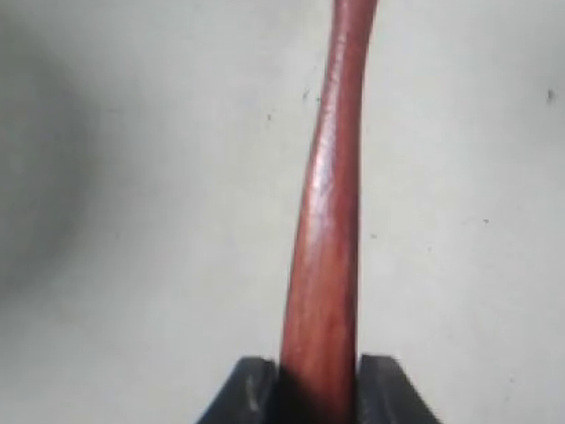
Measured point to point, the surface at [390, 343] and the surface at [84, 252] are 10.2 cm apart.
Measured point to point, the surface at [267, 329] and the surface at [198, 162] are 5.8 cm apart.
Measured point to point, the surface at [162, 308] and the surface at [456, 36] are 13.2 cm apart.
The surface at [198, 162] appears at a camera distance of 22.2 cm.
